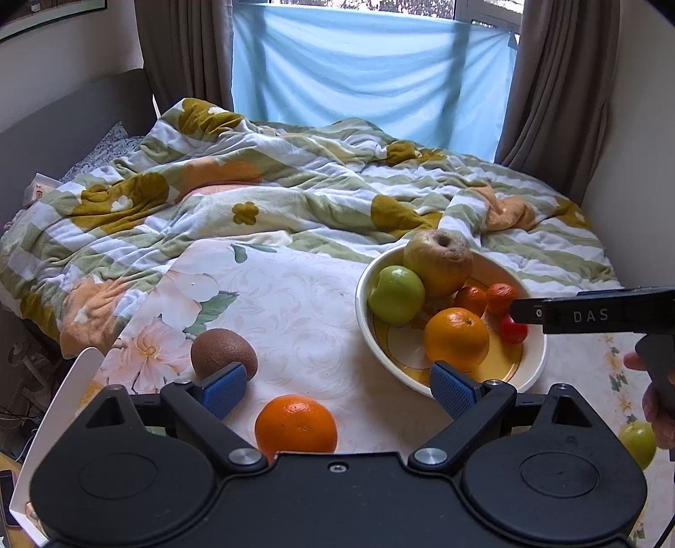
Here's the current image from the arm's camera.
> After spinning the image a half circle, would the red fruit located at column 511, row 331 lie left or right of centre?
left
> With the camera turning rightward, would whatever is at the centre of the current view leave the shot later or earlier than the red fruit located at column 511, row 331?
earlier
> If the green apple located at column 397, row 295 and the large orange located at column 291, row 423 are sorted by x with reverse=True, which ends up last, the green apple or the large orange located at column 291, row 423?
the large orange
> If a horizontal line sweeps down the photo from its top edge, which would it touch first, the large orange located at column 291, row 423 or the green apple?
the green apple
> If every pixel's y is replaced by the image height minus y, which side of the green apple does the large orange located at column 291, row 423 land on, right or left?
left
